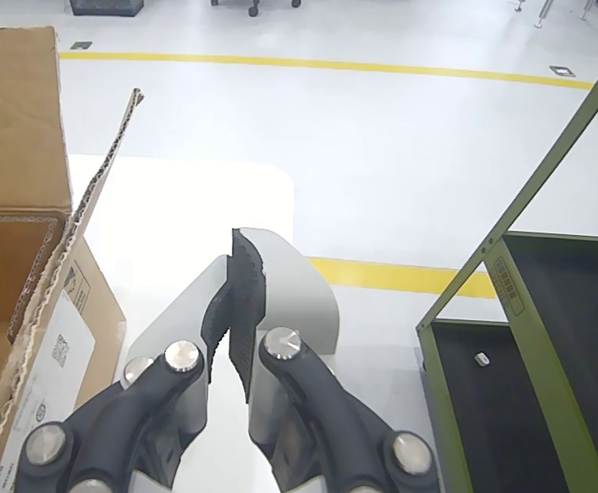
**What is the depth value of the surface at (456, 72)? [feet] Leave out the unit.**
7.3

**Is the camera closer to the surface at (266, 59) than to the surface at (471, 412)?**
no

**From the camera, how far is the surface at (333, 42)? [feet] Leave out the unit.**
7.7

**Of the surface at (70, 90) and the surface at (506, 313), is the latter farther from the camera?**
no

**Determine the distance from the surface at (506, 313) to the surface at (340, 214). [feet] Leave out the unit.**
2.6

**Tell me the distance from the viewpoint to the surface at (340, 214). [feet] Leave out the unit.**
4.6

